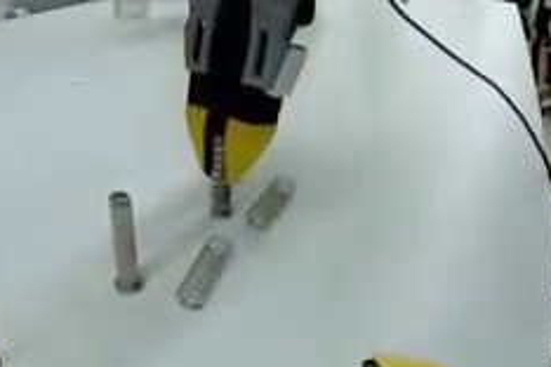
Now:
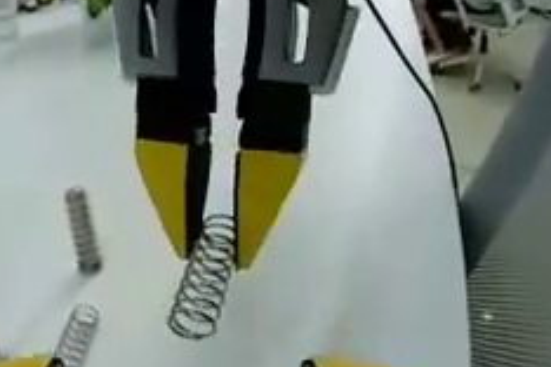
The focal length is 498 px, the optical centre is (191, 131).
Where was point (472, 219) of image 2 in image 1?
out of view
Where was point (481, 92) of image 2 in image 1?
out of view
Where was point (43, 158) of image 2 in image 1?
[176, 121]
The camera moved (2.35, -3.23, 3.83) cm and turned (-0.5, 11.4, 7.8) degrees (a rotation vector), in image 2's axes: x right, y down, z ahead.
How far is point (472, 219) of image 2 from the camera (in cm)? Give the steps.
Same point in image 1: out of view, so can't triangulate
Depth by eye ≈ 32.7 cm
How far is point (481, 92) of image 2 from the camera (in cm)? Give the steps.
Same point in image 1: out of view, so can't triangulate
Depth by eye ≈ 270.2 cm
